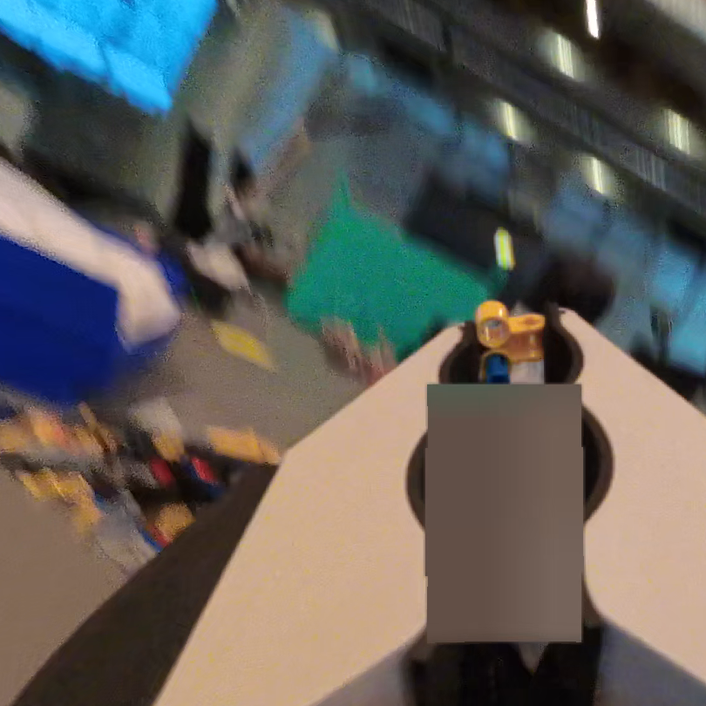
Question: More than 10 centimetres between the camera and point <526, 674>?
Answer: yes

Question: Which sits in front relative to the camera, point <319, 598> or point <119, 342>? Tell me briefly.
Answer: Between point <319, 598> and point <119, 342>, the one more in the foreground is point <319, 598>.

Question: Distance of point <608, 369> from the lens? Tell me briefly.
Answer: From the viewpoint of this photo, point <608, 369> is 10.8 centimetres away.

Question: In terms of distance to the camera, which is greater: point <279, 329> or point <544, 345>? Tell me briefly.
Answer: Between point <279, 329> and point <544, 345>, the one lying at greater depth is point <279, 329>.

